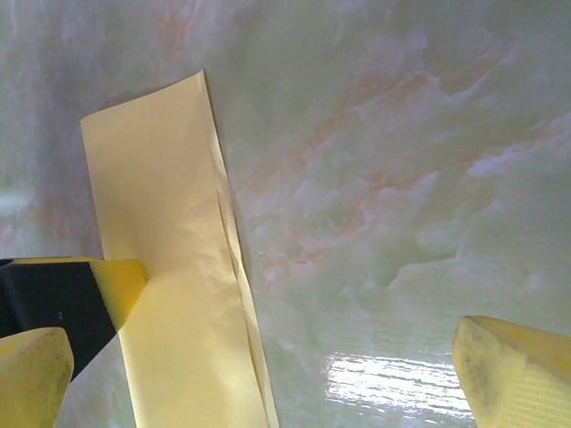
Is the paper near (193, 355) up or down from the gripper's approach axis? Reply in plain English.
It's down in the gripper's frame.
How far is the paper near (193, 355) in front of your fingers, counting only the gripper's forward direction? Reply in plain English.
3.5 in in the pointing direction.
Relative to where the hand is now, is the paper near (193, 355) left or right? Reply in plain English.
From what I can see, left.
